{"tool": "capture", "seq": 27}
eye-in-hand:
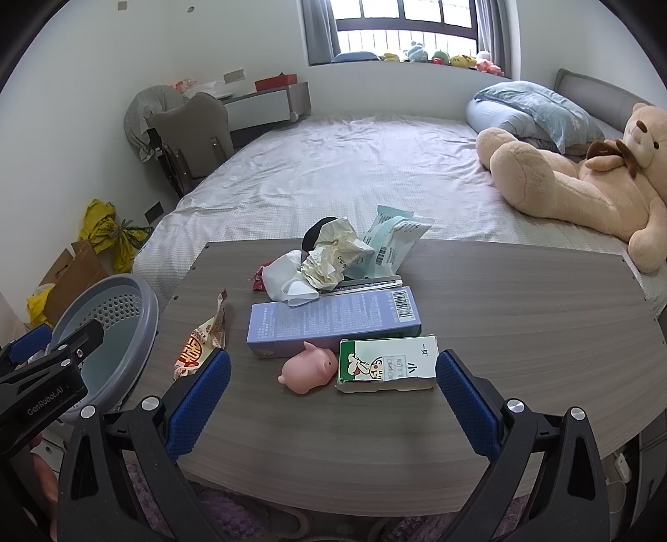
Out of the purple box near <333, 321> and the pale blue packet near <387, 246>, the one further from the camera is the pale blue packet.
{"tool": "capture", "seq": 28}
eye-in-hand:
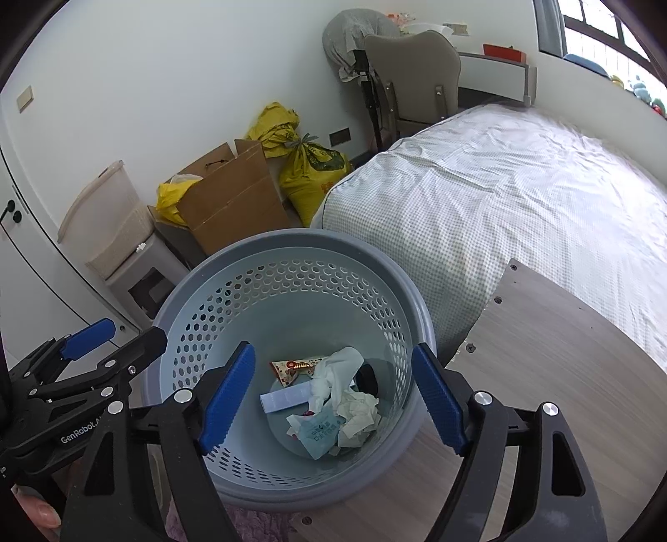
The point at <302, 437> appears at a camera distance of 31.2 centimeters.
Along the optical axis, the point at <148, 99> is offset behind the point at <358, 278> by 38.4 centimeters.
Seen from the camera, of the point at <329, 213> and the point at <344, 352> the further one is the point at <329, 213>.
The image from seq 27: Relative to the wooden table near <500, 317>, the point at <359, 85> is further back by 109.1 centimeters.
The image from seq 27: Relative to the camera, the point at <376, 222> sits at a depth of 30.5 centimeters.
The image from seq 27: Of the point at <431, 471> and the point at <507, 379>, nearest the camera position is the point at <431, 471>.
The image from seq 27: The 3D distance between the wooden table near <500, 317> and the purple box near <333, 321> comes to 17.8 centimeters.
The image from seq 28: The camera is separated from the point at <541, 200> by 39.5 centimeters.
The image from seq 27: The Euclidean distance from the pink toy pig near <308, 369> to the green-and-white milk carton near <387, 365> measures 6.3 centimeters.
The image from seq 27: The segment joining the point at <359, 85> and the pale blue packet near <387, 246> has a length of 162.6 centimeters.
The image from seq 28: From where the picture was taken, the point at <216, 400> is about 7.5 centimeters away.
